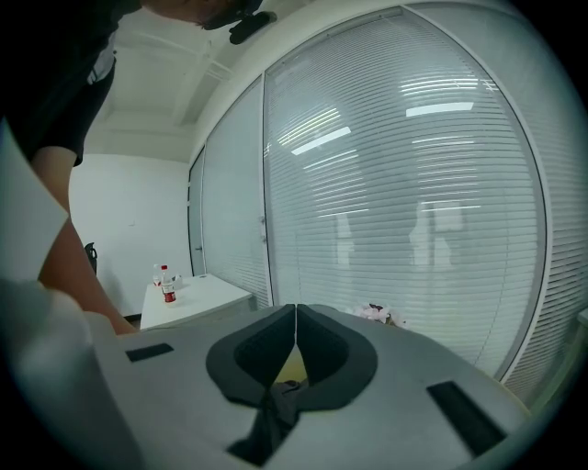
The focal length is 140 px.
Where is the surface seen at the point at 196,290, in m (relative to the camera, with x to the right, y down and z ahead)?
(-0.684, 0.395, 0.800)

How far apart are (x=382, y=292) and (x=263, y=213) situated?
0.60m

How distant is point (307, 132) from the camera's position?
0.52 metres

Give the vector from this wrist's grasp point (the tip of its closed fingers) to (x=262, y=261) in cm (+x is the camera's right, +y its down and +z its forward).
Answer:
(-16.7, 9.3, 60.4)

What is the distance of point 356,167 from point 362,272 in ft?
1.15

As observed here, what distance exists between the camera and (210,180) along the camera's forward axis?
1.15 m

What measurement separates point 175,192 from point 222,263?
1.74m

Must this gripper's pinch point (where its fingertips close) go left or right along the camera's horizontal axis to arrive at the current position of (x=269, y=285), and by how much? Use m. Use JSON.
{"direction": "left", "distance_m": 0.124}

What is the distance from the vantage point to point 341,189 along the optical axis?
457 millimetres

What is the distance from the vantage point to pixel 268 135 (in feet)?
2.15

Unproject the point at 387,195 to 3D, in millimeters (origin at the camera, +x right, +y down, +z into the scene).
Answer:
(278, -116, 368)

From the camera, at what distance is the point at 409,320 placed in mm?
325

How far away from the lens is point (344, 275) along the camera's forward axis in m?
0.46

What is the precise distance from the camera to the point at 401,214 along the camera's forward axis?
13.72 inches

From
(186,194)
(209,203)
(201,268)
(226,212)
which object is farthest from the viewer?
(186,194)

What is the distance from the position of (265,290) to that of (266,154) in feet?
2.38

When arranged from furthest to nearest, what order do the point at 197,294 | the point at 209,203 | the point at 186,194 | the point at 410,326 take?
the point at 186,194, the point at 209,203, the point at 197,294, the point at 410,326

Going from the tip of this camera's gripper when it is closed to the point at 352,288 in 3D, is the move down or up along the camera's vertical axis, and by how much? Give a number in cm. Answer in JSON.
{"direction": "down", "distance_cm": 14.1}

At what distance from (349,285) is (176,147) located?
303.0 centimetres

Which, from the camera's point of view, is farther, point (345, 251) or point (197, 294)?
point (197, 294)

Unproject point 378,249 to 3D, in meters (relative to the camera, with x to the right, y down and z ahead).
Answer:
(0.258, 0.050, 0.395)

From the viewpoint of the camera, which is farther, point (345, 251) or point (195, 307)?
point (195, 307)

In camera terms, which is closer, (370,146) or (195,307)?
(370,146)

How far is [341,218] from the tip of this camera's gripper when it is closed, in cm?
40.7

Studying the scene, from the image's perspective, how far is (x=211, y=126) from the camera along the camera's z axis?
123.0 cm

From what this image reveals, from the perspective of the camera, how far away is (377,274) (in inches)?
15.64

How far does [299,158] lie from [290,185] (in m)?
0.12
